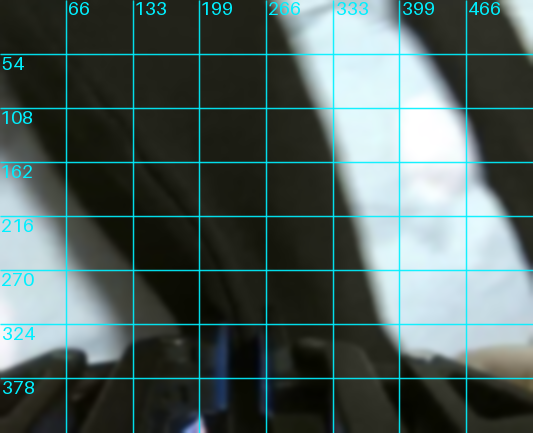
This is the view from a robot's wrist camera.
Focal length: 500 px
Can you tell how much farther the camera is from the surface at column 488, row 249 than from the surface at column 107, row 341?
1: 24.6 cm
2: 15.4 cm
2: 15.4 cm
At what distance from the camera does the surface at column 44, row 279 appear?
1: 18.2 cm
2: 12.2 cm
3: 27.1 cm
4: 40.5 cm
1: 18.2 cm
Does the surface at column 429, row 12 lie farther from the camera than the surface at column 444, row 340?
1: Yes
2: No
1: Yes
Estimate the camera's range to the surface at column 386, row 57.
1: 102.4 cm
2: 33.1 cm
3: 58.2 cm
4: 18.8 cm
2: 33.1 cm
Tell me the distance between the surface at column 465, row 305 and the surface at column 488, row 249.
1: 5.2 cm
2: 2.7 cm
1: 5.2 cm
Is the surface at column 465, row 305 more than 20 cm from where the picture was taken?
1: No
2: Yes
2: Yes
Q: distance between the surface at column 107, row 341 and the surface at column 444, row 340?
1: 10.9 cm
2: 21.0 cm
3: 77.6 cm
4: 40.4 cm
2: 21.0 cm
